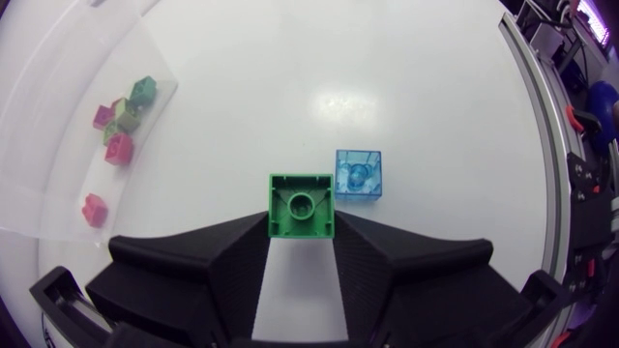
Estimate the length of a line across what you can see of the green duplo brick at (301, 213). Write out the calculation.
Physical size ≈ 3.1 cm
Opposite edges: (301, 175), (301, 238)
Apparent size = 238 - 175 = 63 px
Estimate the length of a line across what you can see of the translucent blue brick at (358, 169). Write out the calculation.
Physical size ≈ 3.3 cm
Opposite edges: (358, 151), (358, 199)
Apparent size = 199 - 151 = 48 px
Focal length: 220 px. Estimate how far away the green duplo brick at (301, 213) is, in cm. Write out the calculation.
Distance from the camera = focal length * physical size / apparent size = 220 * 3.1 / 63 = 10.8 cm
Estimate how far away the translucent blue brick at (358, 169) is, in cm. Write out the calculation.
Distance from the camera = focal length * physical size / apparent size = 220 * 3.3 / 48 = 15.1 cm
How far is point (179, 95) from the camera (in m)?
0.232
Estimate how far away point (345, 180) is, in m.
0.144
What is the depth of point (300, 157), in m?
0.177
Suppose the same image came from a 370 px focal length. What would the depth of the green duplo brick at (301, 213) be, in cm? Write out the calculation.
Distance from the camera = focal length * physical size / apparent size = 370 * 3.1 / 63 = 18.2 cm
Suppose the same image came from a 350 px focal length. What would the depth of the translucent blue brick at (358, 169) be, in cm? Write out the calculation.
Distance from the camera = focal length * physical size / apparent size = 350 * 3.3 / 48 = 24.1 cm
